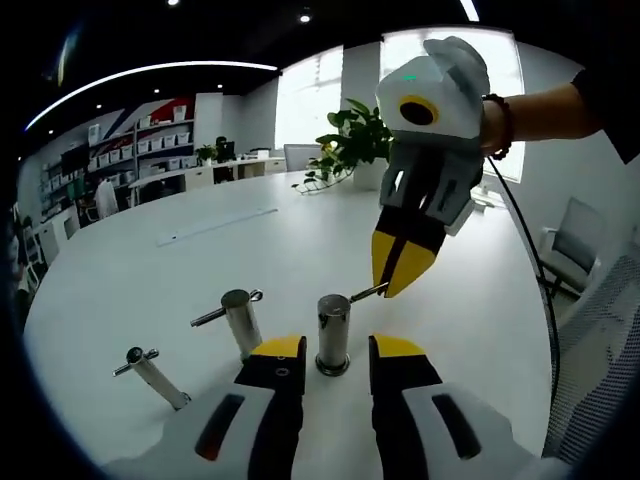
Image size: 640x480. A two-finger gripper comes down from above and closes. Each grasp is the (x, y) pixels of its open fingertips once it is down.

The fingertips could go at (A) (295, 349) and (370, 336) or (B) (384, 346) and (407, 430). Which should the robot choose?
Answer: A

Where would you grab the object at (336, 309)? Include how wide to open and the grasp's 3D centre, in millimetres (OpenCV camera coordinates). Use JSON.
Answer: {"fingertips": [[310, 314], [354, 365]], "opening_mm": 53, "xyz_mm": [-2, 62, 130]}

